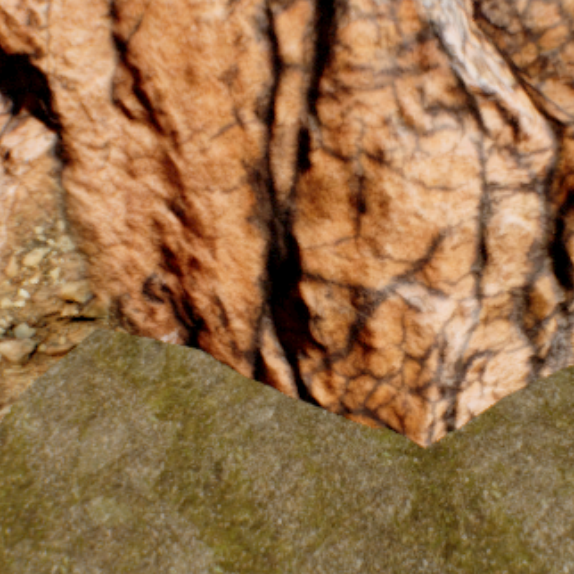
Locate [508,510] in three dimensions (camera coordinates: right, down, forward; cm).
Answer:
(333, 335, 805)

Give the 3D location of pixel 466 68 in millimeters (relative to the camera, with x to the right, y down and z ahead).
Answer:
(2471, -2988, 7503)

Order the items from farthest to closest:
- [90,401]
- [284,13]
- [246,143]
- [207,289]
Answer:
1. [90,401]
2. [207,289]
3. [246,143]
4. [284,13]

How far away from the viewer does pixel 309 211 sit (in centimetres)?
879

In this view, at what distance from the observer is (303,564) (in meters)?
8.56

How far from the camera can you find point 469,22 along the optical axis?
7.98 metres

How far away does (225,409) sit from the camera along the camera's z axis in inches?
417

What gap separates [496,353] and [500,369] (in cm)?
34

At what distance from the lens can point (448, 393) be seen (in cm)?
885

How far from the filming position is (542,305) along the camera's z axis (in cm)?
845

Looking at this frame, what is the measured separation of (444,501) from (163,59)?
8.03 meters

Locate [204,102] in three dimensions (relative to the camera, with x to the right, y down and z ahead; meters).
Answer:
(-1.18, -2.82, 9.11)

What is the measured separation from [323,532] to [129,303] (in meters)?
5.74

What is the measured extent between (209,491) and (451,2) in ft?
27.3

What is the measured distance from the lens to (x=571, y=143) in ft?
23.8

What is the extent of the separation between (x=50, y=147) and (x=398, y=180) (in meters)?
6.14

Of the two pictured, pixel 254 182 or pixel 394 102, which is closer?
pixel 394 102

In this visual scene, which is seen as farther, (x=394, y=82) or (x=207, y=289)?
(x=207, y=289)

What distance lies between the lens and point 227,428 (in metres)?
10.4

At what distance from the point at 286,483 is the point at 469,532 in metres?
3.03

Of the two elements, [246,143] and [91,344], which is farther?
[91,344]

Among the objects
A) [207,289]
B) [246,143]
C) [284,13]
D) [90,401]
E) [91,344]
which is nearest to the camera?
[284,13]

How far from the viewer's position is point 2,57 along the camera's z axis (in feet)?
42.6
